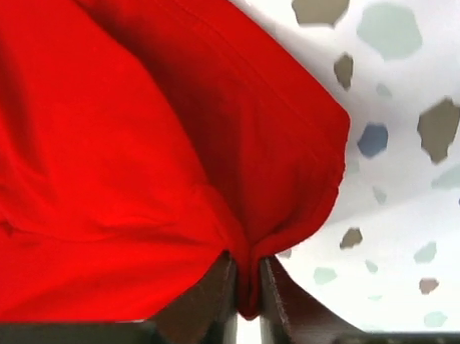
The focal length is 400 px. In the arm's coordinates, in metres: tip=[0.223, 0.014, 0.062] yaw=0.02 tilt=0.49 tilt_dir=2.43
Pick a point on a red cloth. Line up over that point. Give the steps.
Red cloth: pixel (137, 136)
Where the gripper would land: (247, 252)
Offset right in the picture ≈ -0.074 m
Offset up in the picture ≈ 0.021 m
Picture right, in the arm's axes = (cos(yaw), sin(yaw)) = (cos(0.02), sin(0.02)) = (1.000, 0.020)
Picture up, in the arm's axes = (-sin(yaw), cos(yaw)) = (-0.020, 1.000)
Move = offset right · picture right + offset up · picture up = -0.074 · (1.000, 0.020) + 0.021 · (-0.020, 1.000) = (-0.074, 0.020) m
Target = tip + move = (0.223, 0.014) + (-0.074, 0.020) = (0.149, 0.034) m
Length of the move = √((-0.074)² + 0.020²) = 0.077 m
Lined up to begin with (within 0.02 m)? 0.077 ≥ 0.02, so no
